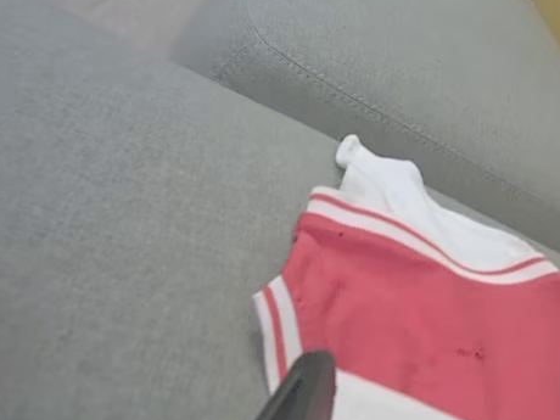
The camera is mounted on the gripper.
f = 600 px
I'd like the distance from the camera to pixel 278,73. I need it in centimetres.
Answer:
53.6
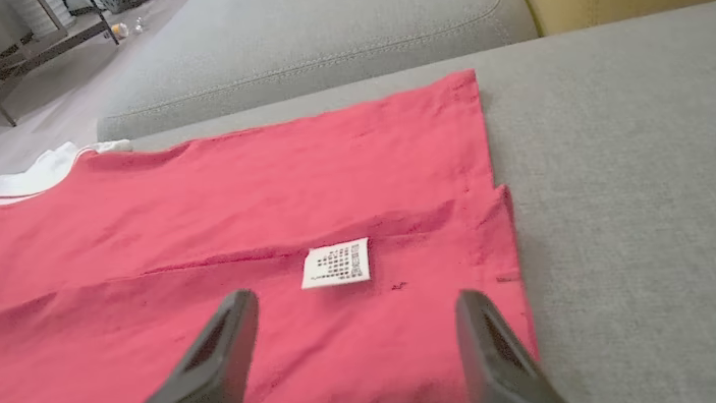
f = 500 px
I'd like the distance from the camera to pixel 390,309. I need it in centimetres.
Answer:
18.2
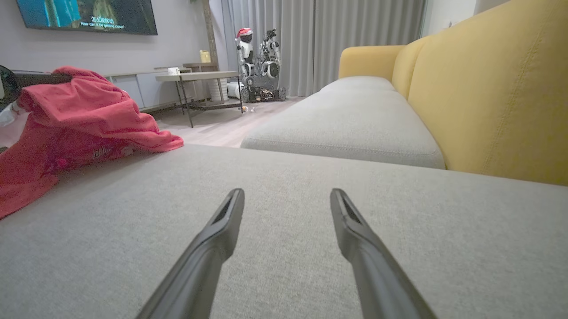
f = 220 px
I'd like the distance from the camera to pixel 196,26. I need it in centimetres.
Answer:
306.5
